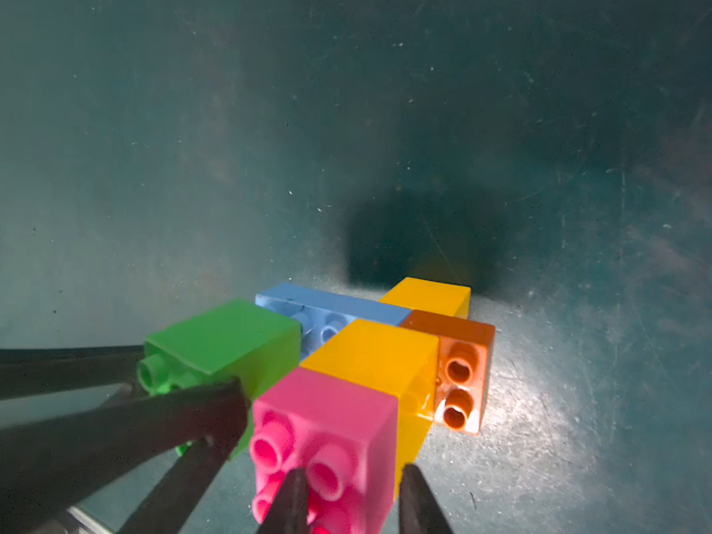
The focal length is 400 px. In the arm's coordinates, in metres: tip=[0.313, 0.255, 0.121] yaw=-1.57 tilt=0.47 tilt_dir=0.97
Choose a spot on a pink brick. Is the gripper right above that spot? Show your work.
Pink brick: pixel (326, 409)
Going straight down, the gripper lands at: (343, 493)
Offset right in the image ≈ -0.004 m
Offset up in the image ≈ 0.020 m
Image right, in the arm's axes = (cos(yaw), sin(yaw)) = (cos(-1.57), sin(-1.57)) = (0.001, -1.000)
Image up, in the arm's axes = (-sin(yaw), cos(yaw)) = (1.000, 0.001)
Move = offset right × image right + offset up × image up = -0.004 × (0.001, -1.000) + 0.020 × (1.000, 0.001) = (0.020, 0.004) m
Goal = tip + move = (0.313, 0.255) + (0.020, 0.004) = (0.333, 0.259) m
Length of the move = √(0.020² + 0.004²) = 0.02040 m
Lined up (within 0.02 m)? 0.02040 ≥ 0.02, so no
